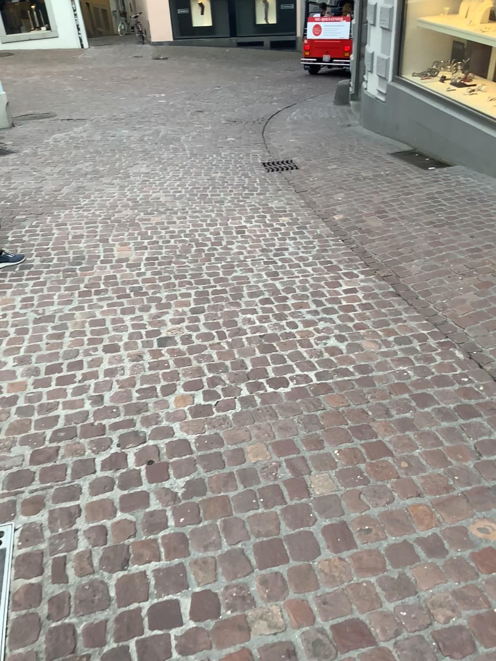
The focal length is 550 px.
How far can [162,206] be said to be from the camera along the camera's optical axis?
16.1 ft

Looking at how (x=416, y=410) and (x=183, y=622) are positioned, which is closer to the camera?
(x=183, y=622)

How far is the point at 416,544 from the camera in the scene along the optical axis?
1.74 metres

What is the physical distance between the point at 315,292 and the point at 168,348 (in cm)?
105

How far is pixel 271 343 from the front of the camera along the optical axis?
2.86 meters

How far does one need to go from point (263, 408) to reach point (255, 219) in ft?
8.32

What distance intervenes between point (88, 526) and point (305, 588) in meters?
0.74

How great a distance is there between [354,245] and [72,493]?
278 centimetres

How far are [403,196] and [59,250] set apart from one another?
2.98 m

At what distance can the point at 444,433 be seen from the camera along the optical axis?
2193 millimetres

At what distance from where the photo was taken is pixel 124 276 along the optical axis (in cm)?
367

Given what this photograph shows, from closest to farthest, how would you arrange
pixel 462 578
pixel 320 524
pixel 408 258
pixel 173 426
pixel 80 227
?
1. pixel 462 578
2. pixel 320 524
3. pixel 173 426
4. pixel 408 258
5. pixel 80 227

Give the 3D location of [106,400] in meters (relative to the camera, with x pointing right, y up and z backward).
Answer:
(-0.63, -0.34, -2.46)

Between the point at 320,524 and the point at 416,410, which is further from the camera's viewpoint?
the point at 416,410

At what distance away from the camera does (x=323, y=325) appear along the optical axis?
3020mm

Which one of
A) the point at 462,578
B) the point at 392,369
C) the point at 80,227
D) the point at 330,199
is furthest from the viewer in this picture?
the point at 330,199

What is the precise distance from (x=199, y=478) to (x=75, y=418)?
26.1 inches

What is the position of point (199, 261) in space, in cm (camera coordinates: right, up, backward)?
(-34, 44, -388)

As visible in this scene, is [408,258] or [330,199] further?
[330,199]

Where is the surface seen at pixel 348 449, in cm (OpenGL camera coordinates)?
(40, -49, -214)

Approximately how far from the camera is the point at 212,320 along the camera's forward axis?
310 cm

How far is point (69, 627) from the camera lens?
1.53 metres

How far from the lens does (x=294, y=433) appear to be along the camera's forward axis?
2232 mm
